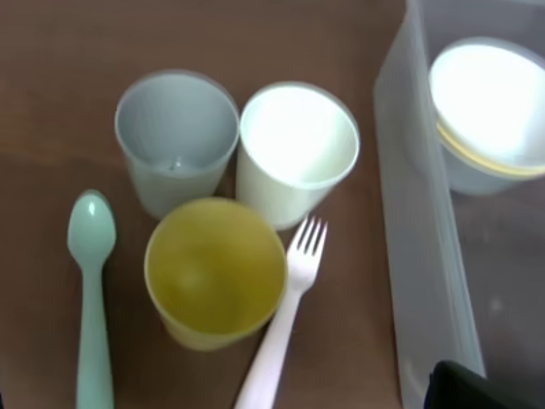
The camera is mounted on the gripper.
> Sweeping a ruler's edge bottom-to-top across the picture, which object does it meet first, the white cup at [301, 136] or the yellow cup at [214, 261]?
the yellow cup
> Which way, right or left, should the view swing so the shot moves off the white cup at [301, 136] and onto the yellow cup at [214, 261]?
left
> If the yellow cup at [214, 261] were nudged slightly rightward in the image, would it get farther sideways from the white cup at [301, 136]?
no
